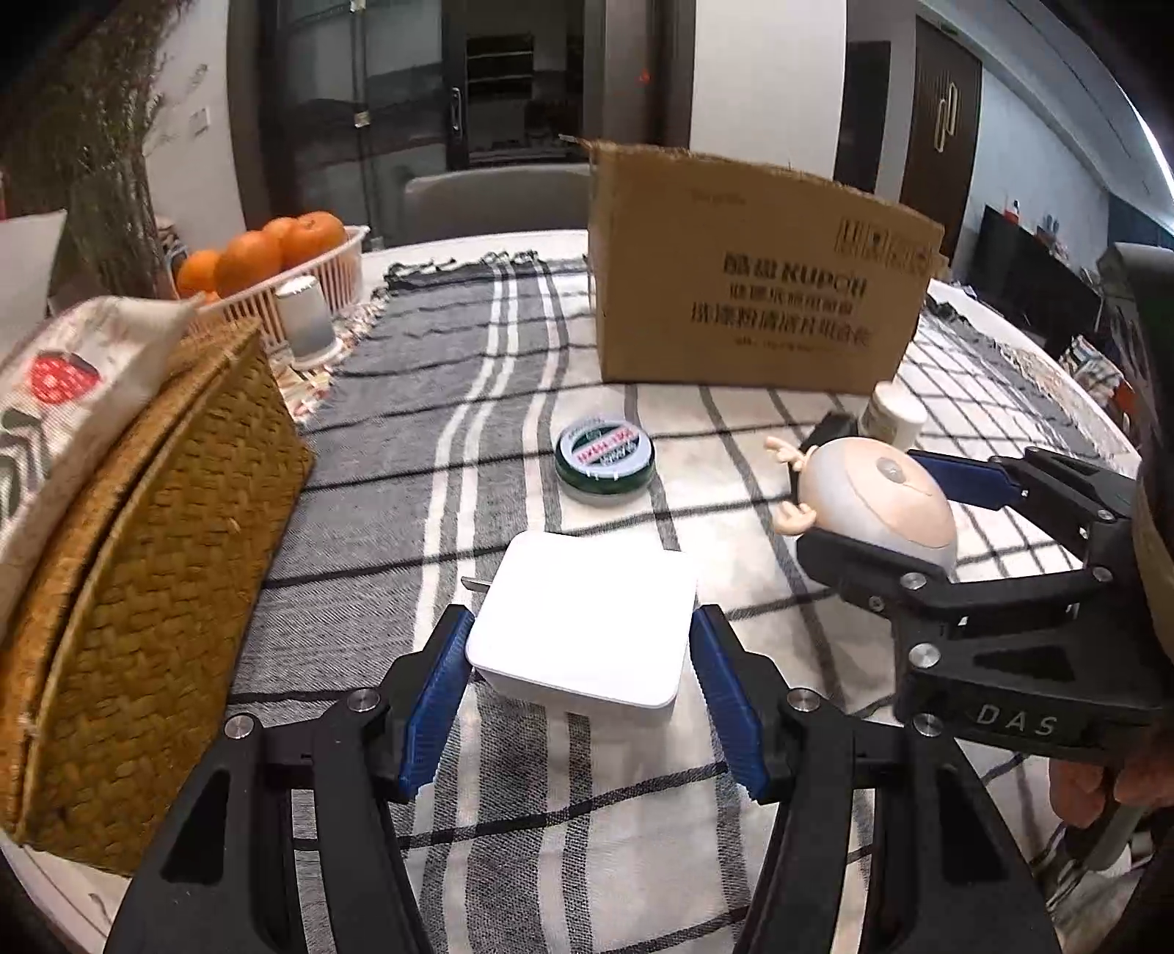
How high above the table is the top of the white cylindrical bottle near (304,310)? 2.7 inches
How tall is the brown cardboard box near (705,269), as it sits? 5.7 inches
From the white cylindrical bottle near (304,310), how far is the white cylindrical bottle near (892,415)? 16.7 inches
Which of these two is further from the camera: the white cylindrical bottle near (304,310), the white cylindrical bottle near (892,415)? The white cylindrical bottle near (304,310)
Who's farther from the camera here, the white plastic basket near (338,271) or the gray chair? The gray chair
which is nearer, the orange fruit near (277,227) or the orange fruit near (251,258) The orange fruit near (251,258)
